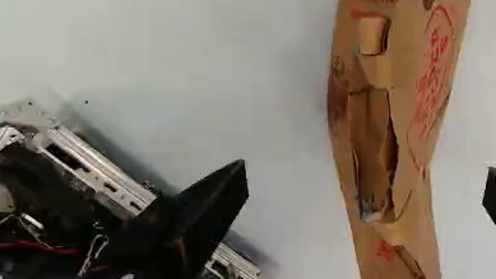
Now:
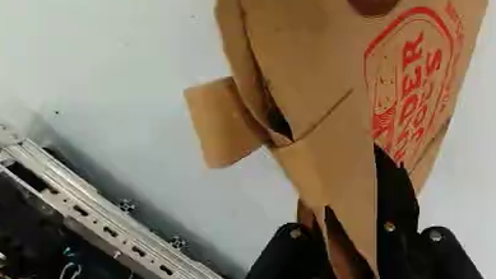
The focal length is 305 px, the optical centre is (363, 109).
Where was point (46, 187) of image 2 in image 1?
[79, 166]
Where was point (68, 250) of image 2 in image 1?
[97, 223]
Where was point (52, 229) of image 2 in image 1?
[85, 204]
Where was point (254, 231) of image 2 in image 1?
[262, 207]
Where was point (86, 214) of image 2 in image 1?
[114, 190]
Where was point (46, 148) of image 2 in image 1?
[75, 132]
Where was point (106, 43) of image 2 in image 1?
[135, 39]
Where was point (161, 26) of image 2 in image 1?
[184, 24]
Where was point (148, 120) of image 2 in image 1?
[169, 107]
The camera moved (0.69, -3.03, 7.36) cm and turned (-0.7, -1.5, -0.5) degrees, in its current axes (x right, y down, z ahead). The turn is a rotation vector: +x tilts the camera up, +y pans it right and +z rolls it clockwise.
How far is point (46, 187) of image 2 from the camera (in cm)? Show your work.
Match in image 1: (79, 166)
Lens distortion: too large to triangulate
Estimated depth ~ 42.9 cm
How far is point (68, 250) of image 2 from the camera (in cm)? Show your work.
Match in image 1: (97, 223)
Lens distortion: too large to triangulate
Estimated depth ~ 44.6 cm
